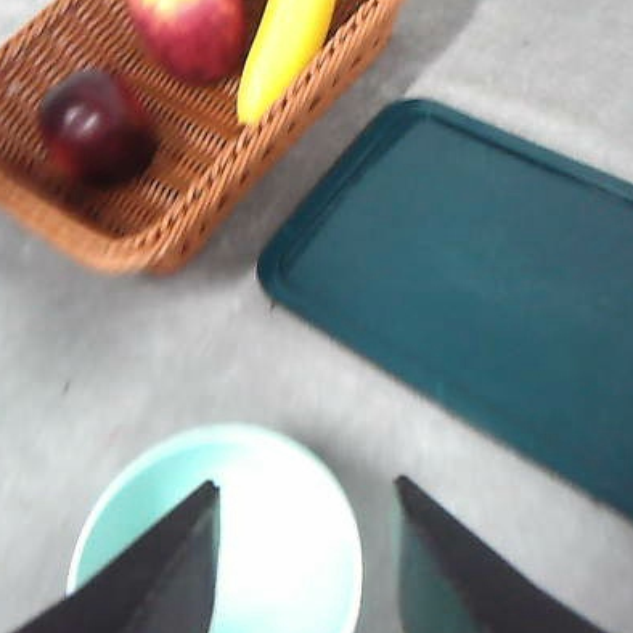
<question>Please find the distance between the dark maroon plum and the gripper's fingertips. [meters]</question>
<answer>0.340 m</answer>
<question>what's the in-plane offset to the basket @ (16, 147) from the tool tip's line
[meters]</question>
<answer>Left by 0.182 m / up by 0.012 m</answer>
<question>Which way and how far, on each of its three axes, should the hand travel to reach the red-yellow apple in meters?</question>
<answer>Left by 0.068 m / up by 0.091 m / forward by 0.361 m</answer>
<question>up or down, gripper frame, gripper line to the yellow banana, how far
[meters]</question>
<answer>Up by 0.087 m</answer>
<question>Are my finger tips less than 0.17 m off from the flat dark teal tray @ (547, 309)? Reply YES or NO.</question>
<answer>NO</answer>
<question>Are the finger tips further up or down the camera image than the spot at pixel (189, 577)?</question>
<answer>Up</answer>
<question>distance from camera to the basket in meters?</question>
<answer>0.464 m</answer>
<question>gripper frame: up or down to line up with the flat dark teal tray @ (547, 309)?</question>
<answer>Down</answer>
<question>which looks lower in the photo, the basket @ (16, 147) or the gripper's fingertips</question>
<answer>The gripper's fingertips</answer>
